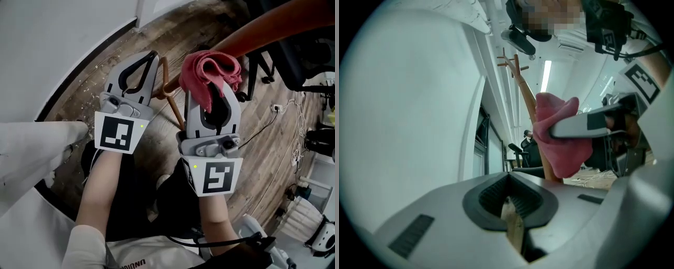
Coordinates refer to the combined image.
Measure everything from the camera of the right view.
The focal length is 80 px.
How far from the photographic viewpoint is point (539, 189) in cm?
6.1

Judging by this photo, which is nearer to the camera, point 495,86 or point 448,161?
point 448,161

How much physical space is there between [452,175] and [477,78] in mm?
876

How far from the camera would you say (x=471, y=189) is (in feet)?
0.200

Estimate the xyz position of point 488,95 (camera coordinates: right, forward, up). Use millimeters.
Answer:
(-338, 1303, 695)

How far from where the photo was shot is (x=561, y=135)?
0.087m

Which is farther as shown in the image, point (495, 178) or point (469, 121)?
point (469, 121)

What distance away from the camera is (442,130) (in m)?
0.313

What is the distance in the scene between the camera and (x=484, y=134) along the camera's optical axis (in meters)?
1.503

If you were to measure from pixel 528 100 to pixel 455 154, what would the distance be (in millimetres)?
437

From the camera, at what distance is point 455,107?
0.406 meters

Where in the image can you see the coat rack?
(527, 100)

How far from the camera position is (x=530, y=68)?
1490 millimetres

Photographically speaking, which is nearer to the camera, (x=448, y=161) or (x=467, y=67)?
(x=448, y=161)

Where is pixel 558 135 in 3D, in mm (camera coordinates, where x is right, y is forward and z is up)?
(67, 92, -2)

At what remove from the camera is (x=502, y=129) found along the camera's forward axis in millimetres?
2152

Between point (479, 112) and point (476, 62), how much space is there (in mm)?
874

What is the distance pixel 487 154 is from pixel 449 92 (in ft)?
3.829
